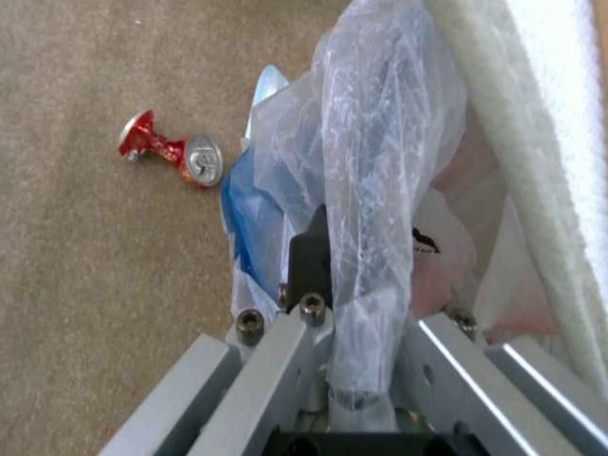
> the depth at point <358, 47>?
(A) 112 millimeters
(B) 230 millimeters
(A)
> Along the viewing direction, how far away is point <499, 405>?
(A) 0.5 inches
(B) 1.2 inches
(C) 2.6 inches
(C)
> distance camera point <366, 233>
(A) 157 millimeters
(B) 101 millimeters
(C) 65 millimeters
(B)
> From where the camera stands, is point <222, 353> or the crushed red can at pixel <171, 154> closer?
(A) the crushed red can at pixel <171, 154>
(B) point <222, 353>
(B)
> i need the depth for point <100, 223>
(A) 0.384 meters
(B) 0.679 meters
(A)
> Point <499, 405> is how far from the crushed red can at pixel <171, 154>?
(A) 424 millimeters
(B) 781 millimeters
(A)
